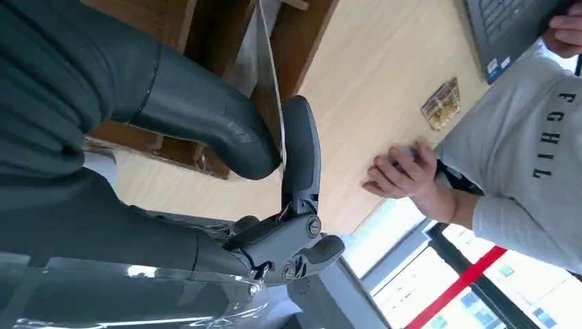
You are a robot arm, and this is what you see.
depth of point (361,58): 13.9 inches.
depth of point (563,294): 102.2 inches.
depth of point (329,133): 16.1 inches.
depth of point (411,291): 138.6 inches.
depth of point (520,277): 110.7 inches.
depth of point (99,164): 9.8 inches.
